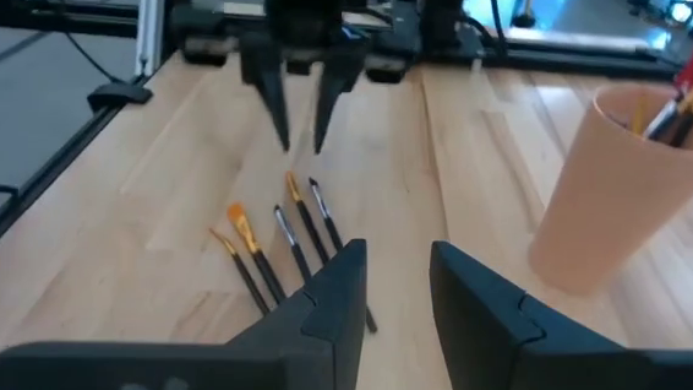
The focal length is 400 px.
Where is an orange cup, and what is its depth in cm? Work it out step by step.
Location: (627, 189)
Edges: (576, 136), (661, 226)
Size in pixels = sqrt((661 - 576)**2 + (226 - 136)**2) = 124 px
True size ~ 7.1 cm
Depth = focal length * true size / size in pixels = 400 * 7.1 / 124 = 22.9 cm
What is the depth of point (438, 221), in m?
0.334
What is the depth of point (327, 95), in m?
0.299
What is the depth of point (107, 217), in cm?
30.8
